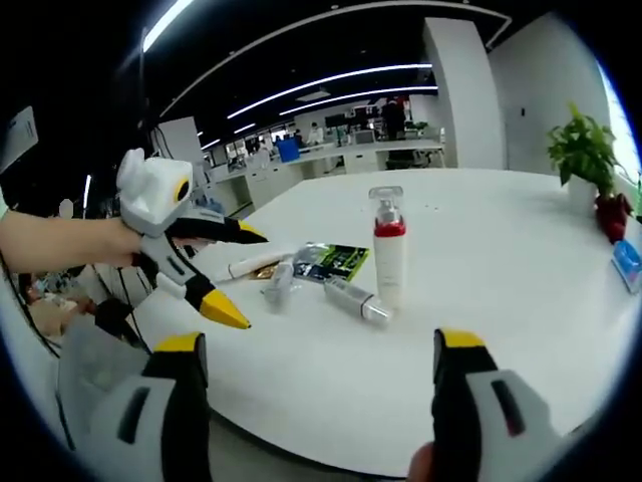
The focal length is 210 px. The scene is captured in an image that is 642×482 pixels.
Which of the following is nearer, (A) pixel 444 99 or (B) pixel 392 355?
(B) pixel 392 355

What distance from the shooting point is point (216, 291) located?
0.17 metres

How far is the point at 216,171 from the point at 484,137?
4348 millimetres

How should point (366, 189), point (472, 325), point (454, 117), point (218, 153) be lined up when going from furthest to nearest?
point (218, 153) → point (454, 117) → point (366, 189) → point (472, 325)

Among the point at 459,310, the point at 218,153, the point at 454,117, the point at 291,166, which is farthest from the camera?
the point at 218,153

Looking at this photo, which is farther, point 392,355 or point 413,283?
point 413,283

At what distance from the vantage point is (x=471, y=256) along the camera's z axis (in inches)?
12.48

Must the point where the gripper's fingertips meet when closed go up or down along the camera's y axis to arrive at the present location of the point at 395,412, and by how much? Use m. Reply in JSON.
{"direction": "down", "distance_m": 0.117}

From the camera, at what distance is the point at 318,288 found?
1.166 ft

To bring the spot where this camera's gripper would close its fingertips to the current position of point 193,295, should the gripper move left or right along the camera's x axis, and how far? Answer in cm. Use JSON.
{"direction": "left", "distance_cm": 12.3}

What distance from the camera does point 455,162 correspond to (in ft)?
7.01

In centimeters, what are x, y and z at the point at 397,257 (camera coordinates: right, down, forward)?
(9.2, 2.1, 23.4)

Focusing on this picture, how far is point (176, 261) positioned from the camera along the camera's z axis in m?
0.17

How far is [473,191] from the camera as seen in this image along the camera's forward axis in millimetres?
585

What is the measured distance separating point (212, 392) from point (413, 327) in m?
0.28

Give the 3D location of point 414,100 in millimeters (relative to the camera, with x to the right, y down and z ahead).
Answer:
(2419, -3514, 4067)

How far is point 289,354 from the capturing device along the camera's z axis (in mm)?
245

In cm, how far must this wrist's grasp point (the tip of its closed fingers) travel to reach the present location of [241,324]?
9.4

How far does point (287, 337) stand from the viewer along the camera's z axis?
0.891 feet

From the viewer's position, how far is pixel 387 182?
0.85m

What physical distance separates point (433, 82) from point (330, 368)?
6.13 metres

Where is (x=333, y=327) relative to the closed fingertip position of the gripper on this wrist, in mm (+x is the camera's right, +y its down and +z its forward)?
(9, 66, 145)

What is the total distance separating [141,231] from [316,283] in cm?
28.8

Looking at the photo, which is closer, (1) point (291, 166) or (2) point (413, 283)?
(2) point (413, 283)

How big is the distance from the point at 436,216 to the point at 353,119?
4873 millimetres

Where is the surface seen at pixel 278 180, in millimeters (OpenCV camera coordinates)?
(-569, -833, 2827)

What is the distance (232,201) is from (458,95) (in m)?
4.07
